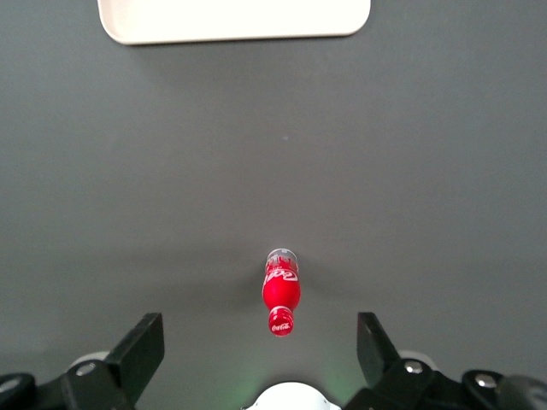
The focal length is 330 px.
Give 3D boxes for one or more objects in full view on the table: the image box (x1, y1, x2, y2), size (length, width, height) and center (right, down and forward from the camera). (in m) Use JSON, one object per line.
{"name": "red coca-cola bottle", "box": [262, 249, 301, 337], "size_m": [0.049, 0.041, 0.185], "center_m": [0.012, 0.107, 0.463]}

